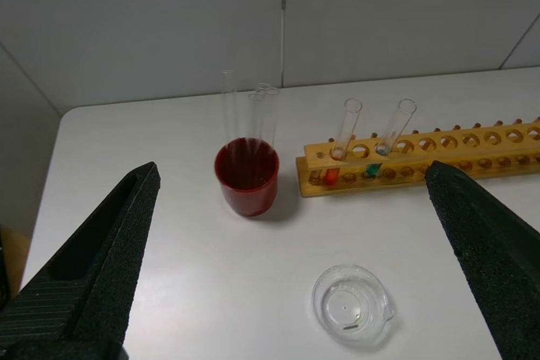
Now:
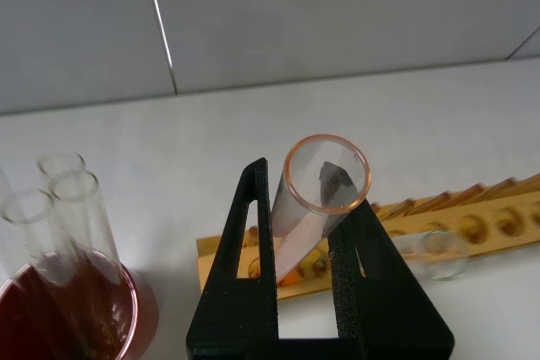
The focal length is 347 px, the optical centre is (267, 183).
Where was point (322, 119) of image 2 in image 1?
[368, 102]
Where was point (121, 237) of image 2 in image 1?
hidden
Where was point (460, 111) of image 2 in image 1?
[461, 99]
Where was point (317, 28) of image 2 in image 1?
[366, 47]
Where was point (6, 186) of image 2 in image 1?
[191, 131]
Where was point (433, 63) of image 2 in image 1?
[444, 70]
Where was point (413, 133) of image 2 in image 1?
[428, 111]
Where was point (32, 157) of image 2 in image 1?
[204, 117]
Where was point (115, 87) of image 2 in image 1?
[249, 81]
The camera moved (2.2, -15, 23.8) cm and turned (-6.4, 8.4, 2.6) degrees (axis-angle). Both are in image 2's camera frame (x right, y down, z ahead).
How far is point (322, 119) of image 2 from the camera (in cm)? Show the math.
In image 1: (368, 102)
Lens distortion: small
Corrected for the turn = (368, 102) rotated by (6.4, -8.4, -2.6) degrees = (312, 60)
Parallax in y = 60 - 119 = -59 px
Pixels from centre = 60 - 183 = -123 px
Depth = (focal length * move down - pixels from centre * move ahead) / parallax = (347 * (-15) - (-123) * 23.8) / (-59) = (-5205 - (-2927.4)) / (-59) = -2277.6 / (-59) = 38.6 cm
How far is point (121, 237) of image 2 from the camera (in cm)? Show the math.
In image 1: hidden, so can't triangulate
Depth: about 30.6 cm
